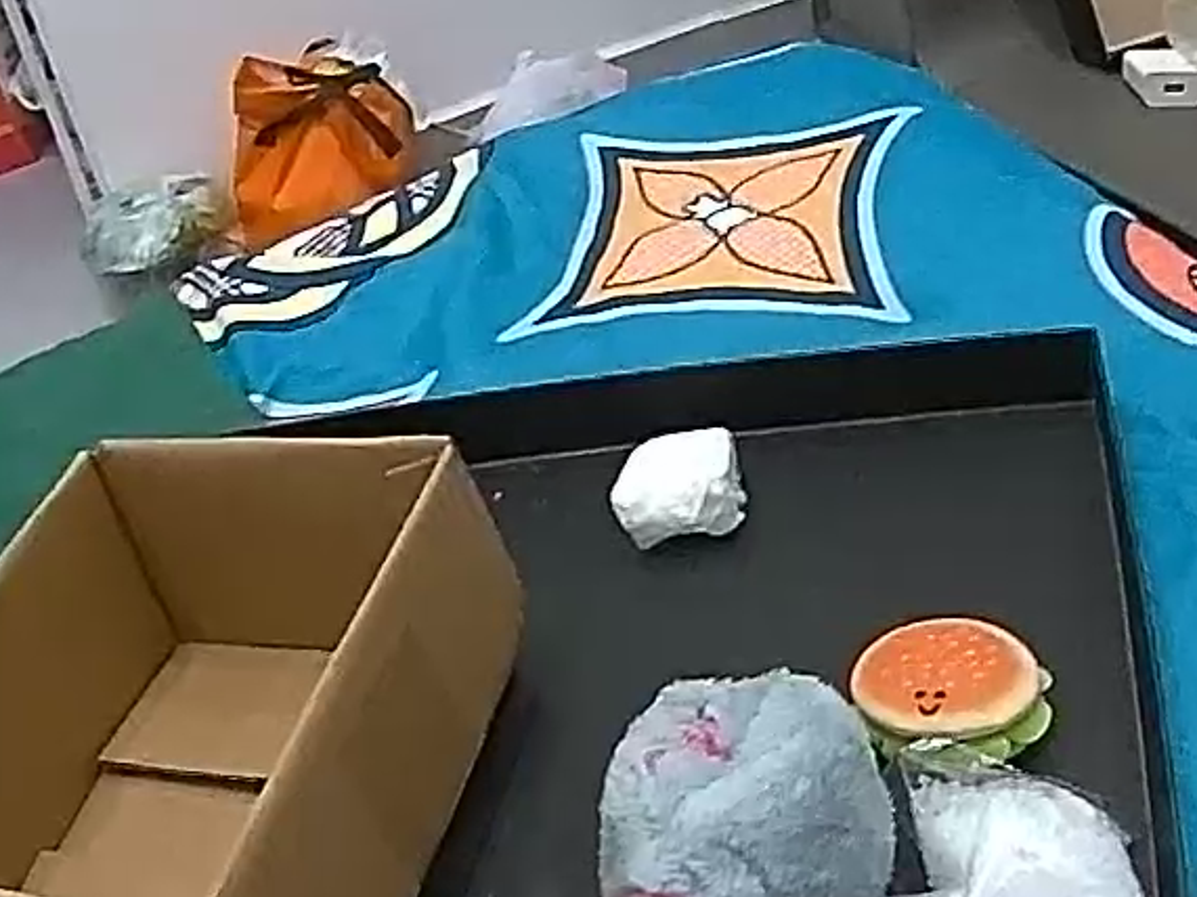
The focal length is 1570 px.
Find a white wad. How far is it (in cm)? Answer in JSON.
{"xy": [680, 489], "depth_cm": 54.5}
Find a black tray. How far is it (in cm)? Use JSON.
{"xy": [1011, 405], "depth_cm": 57.2}
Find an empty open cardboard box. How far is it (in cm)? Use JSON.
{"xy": [193, 761], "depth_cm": 52.5}
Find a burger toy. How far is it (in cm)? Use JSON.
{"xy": [952, 677], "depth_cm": 45.2}
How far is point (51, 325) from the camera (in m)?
1.706
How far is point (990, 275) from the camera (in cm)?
64.0
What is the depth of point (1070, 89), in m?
0.827
